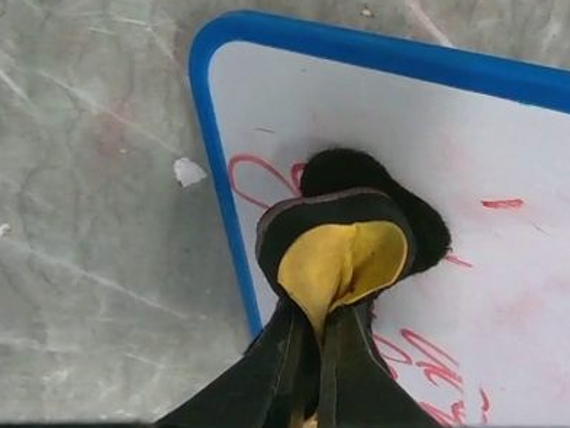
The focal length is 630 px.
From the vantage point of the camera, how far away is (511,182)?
121 mm

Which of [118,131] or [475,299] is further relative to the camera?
[118,131]

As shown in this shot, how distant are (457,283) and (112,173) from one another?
10.3 cm

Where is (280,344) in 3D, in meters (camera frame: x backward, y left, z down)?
(-0.110, 0.001, 0.023)

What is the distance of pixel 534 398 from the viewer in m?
0.16

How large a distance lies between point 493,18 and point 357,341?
0.396 feet

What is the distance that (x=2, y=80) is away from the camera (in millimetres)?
166

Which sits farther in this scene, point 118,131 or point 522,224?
point 118,131

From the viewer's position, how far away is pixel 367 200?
0.424ft

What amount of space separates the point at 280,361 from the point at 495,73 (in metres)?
0.06

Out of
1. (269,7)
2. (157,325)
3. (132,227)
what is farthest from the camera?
(157,325)

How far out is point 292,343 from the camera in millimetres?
110

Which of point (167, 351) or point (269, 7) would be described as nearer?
point (269, 7)

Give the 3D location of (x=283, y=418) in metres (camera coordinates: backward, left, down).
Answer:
(-0.079, 0.000, 0.026)

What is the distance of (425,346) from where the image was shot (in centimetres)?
16.5

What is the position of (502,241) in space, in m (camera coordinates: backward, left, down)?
(-0.132, -0.047, 0.006)

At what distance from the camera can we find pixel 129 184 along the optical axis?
0.19 m

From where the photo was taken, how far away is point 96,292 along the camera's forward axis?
0.687 ft

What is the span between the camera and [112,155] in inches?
7.24

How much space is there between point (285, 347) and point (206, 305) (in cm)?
11.9

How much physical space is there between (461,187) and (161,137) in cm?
9.2

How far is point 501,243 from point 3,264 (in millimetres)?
146

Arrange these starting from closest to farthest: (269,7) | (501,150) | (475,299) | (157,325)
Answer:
1. (501,150)
2. (475,299)
3. (269,7)
4. (157,325)
